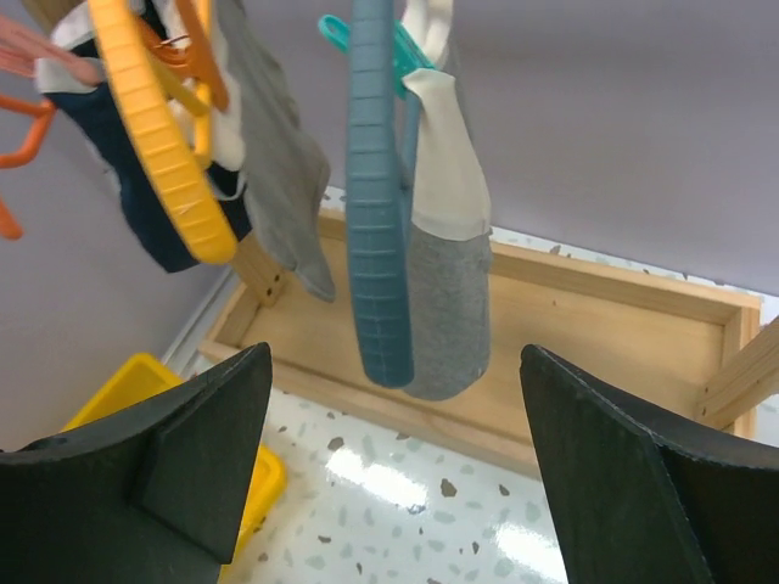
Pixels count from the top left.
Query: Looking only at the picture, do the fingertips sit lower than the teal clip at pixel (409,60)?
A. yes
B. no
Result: A.
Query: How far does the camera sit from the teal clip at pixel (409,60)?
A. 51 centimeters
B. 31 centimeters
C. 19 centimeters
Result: C.
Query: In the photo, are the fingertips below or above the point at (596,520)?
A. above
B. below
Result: A.
